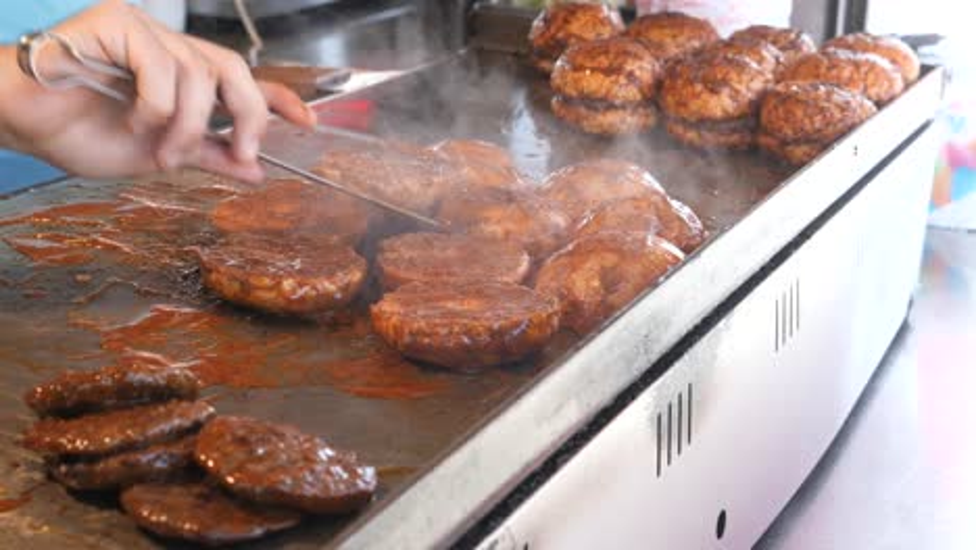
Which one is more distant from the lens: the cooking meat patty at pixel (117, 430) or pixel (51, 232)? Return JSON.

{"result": "pixel (51, 232)"}

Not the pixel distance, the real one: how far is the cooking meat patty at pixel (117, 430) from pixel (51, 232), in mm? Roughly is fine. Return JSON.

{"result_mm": 309}

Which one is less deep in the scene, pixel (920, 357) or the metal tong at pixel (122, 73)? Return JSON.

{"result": "metal tong at pixel (122, 73)"}

